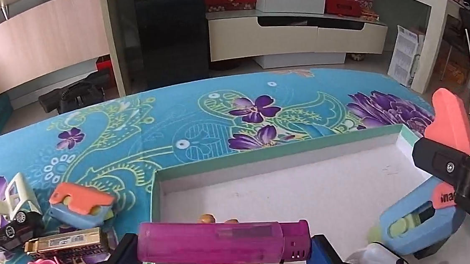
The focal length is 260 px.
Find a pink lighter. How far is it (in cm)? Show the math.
Position in the image: (267, 241)
Opposite edges: (223, 223), (224, 263)
Apparent size = sqrt((224 - 223)^2 + (263 - 223)^2) = 40 px
Physical size: about 1.8 cm
Distance = focal length * physical size / apparent size = 260 * 1.8 / 40 = 11.7 cm
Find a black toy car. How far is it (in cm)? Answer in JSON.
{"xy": [25, 226], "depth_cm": 18.1}
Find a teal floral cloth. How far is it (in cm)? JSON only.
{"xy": [111, 147], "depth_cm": 28.6}
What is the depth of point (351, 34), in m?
1.36
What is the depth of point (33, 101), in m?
1.34
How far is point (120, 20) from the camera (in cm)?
106.6
